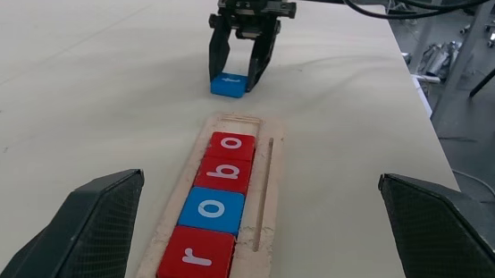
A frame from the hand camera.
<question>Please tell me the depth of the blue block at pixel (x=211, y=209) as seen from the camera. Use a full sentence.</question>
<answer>The z-distance from the camera to the blue block at pixel (x=211, y=209) is 20.1 centimetres.</answer>
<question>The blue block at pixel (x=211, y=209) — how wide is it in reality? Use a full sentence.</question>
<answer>A grasp on the blue block at pixel (x=211, y=209) requires a jaw opening of about 3.3 centimetres.</answer>
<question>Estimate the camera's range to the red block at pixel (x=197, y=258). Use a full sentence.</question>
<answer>The camera is separated from the red block at pixel (x=197, y=258) by 17.3 centimetres.</answer>
